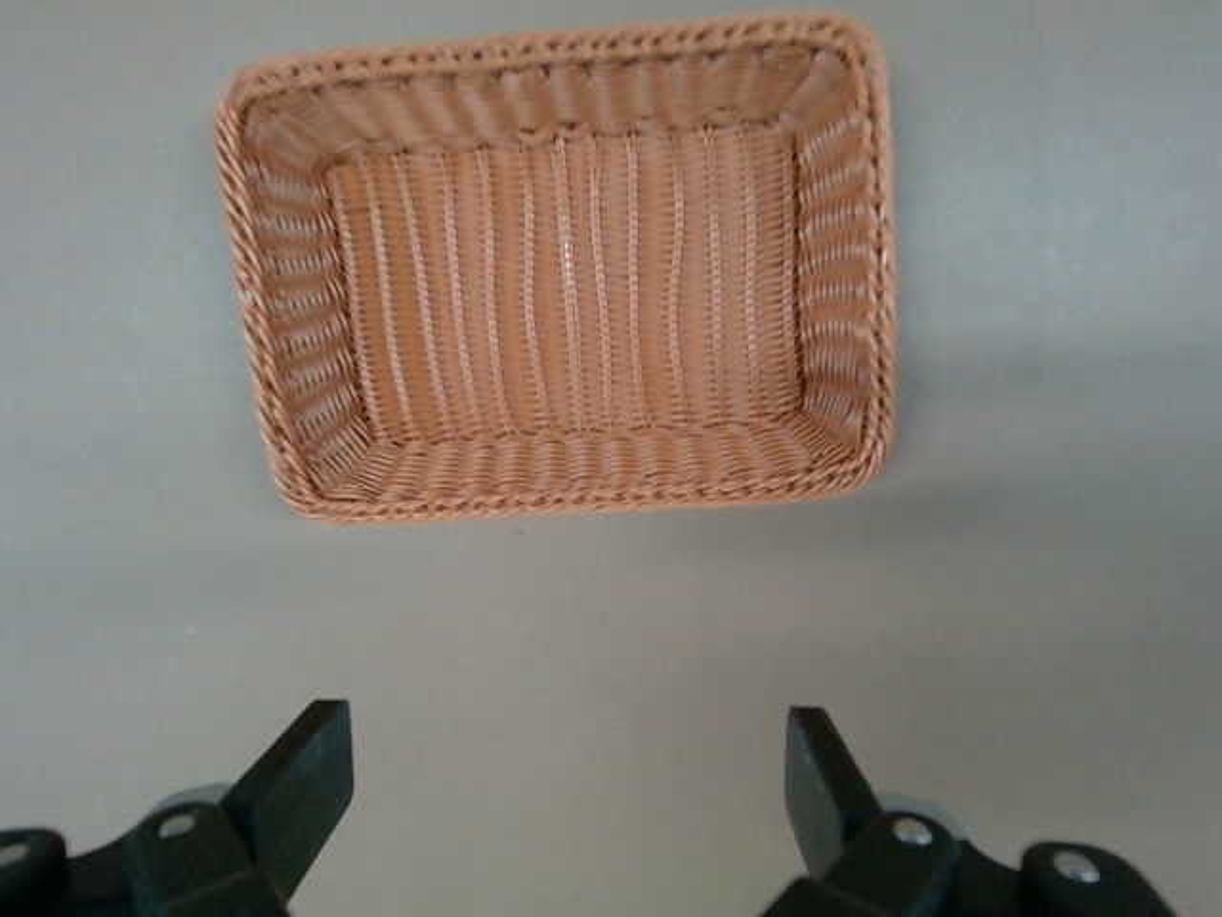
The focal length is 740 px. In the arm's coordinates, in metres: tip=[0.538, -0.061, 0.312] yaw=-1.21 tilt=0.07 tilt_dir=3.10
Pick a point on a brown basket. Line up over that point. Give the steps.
Brown basket: at (573, 503)
Spot straight below the gripper: (611, 507)
Gap right in the picture ≈ -0.021 m
Gap up in the picture ≈ 0.003 m
Picture right, in the arm's axes = (cos(yaw), sin(yaw)) = (cos(-1.21), sin(-1.21)) = (0.353, -0.936)
Picture up, in the arm's axes = (-sin(yaw), cos(yaw)) = (0.936, 0.353)
Move = gap right × picture right + gap up × picture up = -0.021 × (0.353, -0.936) + 0.003 × (0.936, 0.353) = (-0.005, 0.021) m
New position = tip + move = (0.538, -0.061) + (-0.005, 0.021) = (0.533, -0.040) m
Length of the move = √((-0.005)² + 0.021²) = 0.022 m
Lined up before the move (within 0.02 m)? 0.022 ≥ 0.02, so no
